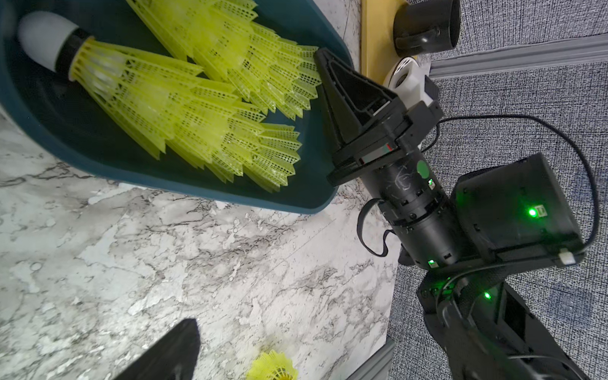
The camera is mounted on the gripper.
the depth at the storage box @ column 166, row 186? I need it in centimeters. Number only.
14.4
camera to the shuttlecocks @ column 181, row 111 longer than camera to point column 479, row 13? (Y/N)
N
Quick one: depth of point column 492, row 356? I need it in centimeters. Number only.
7.0
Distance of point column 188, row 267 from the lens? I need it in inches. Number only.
9.0
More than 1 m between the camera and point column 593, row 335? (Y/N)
N
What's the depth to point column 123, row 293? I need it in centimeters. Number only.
19.3
